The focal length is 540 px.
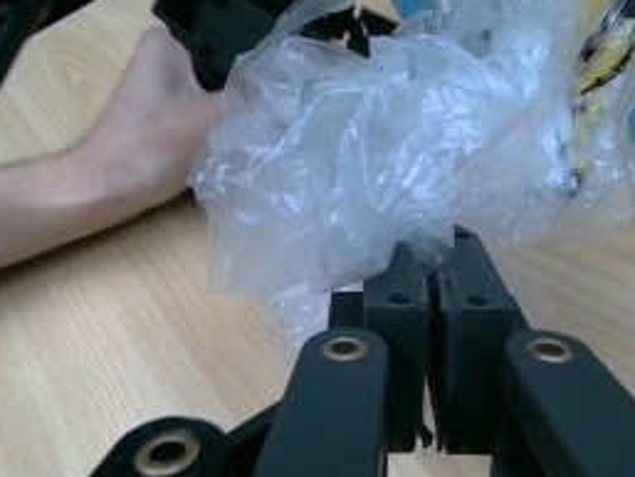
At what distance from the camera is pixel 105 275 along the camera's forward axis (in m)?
0.272

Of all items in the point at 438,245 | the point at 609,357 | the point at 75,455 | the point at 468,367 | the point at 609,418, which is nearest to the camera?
the point at 609,418

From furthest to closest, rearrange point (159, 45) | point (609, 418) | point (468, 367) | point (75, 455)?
point (159, 45) → point (75, 455) → point (468, 367) → point (609, 418)

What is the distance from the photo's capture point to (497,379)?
2.91 inches

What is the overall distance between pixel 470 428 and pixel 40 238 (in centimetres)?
23.8

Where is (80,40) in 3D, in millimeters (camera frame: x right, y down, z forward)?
(-196, -165, 472)

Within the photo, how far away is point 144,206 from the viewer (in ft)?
0.866

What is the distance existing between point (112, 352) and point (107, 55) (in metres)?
0.285

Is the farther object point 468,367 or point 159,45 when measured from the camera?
point 159,45

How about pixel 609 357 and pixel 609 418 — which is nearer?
pixel 609 418

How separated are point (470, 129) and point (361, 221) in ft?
0.087

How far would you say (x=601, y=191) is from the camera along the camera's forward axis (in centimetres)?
10.5

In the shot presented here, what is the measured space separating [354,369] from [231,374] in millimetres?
155

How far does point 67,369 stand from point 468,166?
20.9 centimetres

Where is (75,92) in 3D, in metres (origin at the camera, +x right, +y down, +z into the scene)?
(-0.176, -0.107, 0.414)

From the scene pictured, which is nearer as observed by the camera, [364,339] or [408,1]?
[364,339]

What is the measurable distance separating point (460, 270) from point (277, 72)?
66 millimetres

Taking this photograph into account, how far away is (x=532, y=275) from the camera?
19.8 cm

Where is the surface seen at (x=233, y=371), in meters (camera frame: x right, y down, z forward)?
(-0.032, 0.053, 0.215)

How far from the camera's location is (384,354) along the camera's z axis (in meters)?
0.071

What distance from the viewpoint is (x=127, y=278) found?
26.7 centimetres

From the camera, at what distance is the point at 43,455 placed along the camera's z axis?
0.713 ft

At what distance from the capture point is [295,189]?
11.0cm
